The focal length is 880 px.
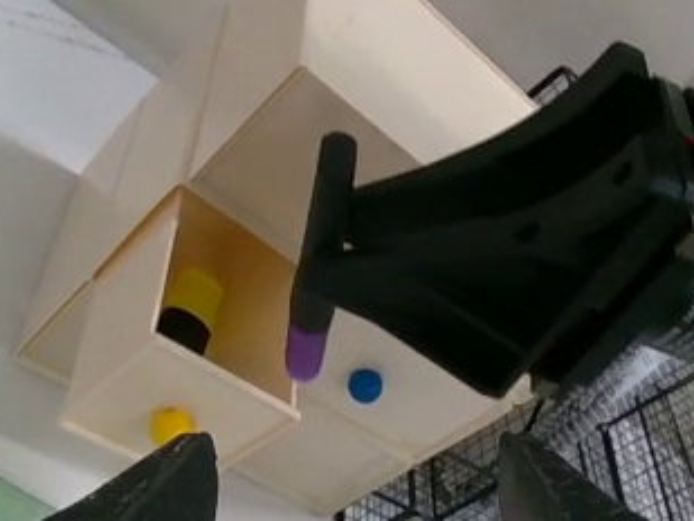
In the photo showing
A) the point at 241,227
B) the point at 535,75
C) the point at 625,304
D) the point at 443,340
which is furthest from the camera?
the point at 535,75

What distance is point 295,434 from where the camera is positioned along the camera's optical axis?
0.515m

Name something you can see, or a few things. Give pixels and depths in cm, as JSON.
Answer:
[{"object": "marker", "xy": [317, 252], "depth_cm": 28.8}]

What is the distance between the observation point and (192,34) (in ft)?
2.426

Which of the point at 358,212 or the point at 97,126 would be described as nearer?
the point at 358,212

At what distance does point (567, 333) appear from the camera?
279 mm

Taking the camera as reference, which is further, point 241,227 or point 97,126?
point 97,126

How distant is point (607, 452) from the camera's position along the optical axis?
92.8cm

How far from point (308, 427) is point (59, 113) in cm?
28.6

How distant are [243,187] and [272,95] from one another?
0.049m

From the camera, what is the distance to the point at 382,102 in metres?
0.394

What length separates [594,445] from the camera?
2.993ft

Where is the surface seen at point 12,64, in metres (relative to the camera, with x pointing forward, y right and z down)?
(0.620, -0.226, -0.131)

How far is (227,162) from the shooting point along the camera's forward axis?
389 mm

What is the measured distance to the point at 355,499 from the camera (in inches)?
22.02

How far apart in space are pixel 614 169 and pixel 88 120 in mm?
479

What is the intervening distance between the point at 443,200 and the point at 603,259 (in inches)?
2.47

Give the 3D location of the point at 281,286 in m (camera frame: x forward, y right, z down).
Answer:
(0.434, -0.032, 0.013)
